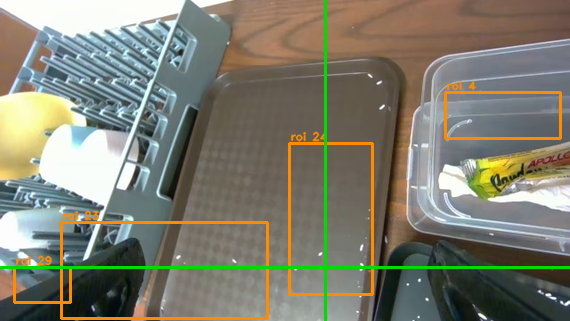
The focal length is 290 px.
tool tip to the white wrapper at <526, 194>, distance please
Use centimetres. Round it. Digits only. 25
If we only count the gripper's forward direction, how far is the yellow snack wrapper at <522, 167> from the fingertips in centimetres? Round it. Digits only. 14
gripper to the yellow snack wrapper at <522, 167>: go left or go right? right
